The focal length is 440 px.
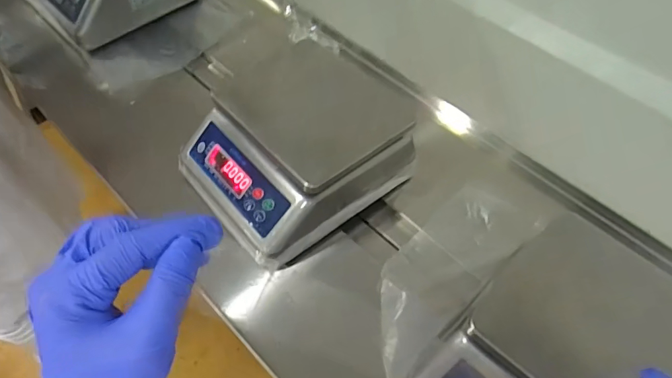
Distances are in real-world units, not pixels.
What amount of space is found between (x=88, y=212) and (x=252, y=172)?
74.5 cm

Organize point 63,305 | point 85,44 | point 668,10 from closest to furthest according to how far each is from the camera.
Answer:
point 63,305, point 85,44, point 668,10

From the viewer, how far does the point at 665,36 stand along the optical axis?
1.288m

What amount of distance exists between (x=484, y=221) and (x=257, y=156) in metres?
0.336

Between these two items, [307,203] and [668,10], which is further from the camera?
[668,10]

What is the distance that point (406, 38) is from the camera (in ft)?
6.318

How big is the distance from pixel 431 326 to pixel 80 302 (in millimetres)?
472

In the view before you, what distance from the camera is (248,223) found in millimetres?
571

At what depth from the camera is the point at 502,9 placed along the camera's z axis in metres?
1.610

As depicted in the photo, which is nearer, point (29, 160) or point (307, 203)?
point (307, 203)

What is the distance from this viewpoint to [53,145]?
92.8 centimetres

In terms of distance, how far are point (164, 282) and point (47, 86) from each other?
2.486 ft

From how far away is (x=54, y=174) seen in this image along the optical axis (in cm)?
91.9

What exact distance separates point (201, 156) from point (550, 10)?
4.193ft

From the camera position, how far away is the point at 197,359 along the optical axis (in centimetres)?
127.3

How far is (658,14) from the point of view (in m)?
1.211

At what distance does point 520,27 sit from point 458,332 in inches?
54.18

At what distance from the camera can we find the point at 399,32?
193.6 cm

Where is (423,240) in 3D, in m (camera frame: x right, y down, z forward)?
(0.119, 0.075, 0.641)

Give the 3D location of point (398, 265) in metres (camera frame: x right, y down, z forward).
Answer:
(0.080, 0.106, 0.611)

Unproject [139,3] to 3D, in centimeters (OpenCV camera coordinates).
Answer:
(-38.8, -36.1, 84.2)

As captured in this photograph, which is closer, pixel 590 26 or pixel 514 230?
pixel 514 230

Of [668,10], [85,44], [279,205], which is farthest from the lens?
[668,10]
